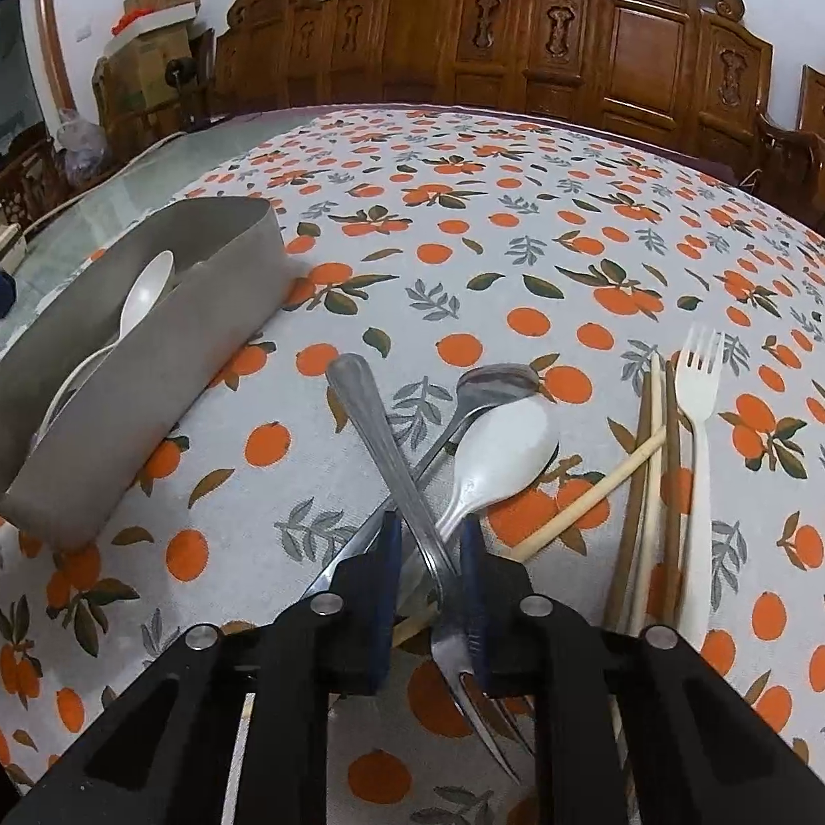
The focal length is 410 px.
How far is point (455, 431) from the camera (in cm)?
16.1
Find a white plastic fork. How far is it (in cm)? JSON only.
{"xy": [700, 357], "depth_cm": 18.1}
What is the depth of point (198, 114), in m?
1.23
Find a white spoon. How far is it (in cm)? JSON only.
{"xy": [508, 447], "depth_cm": 14.1}
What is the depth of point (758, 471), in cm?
14.2
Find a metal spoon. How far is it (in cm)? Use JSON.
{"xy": [486, 387], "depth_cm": 16.8}
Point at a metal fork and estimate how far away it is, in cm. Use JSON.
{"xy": [350, 375], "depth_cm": 17.9}
